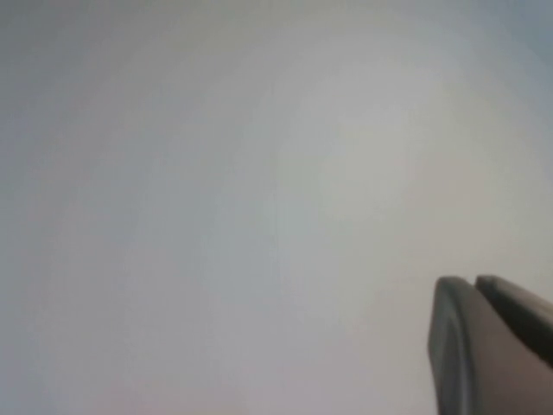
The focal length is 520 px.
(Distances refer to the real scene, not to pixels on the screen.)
The distance separating the spot at pixel [531, 319] and the spot at pixel [481, 339] is roughly 0.7 inches.
The distance between the camera and the spot at pixel [531, 319] comes out to 3.4 inches.
In camera coordinates, the spot at pixel [481, 339] has a depth of 2.9 inches.
The image puts the spot at pixel [549, 319] at a depth of 3.3 inches.
In this image, the depth of the spot at pixel [460, 312] is roughly 3.5 inches.
